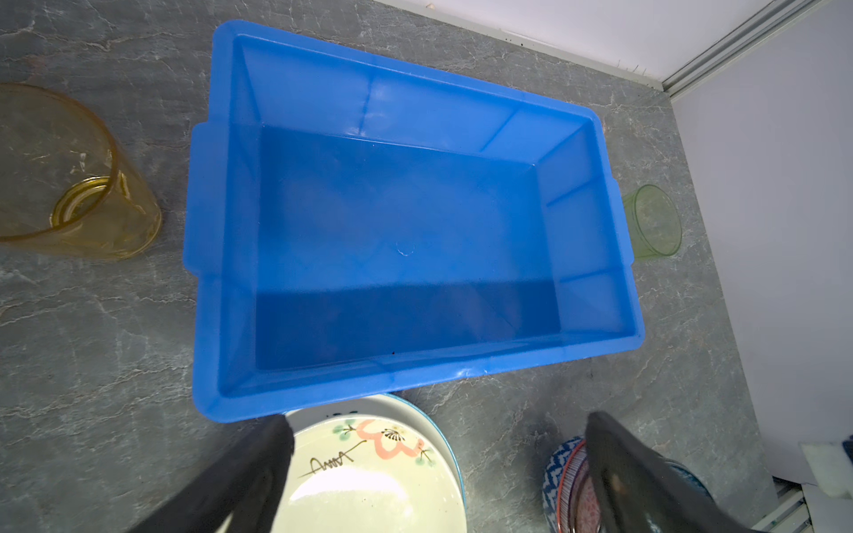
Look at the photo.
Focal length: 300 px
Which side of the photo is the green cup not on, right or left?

left

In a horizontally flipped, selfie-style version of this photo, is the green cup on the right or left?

left

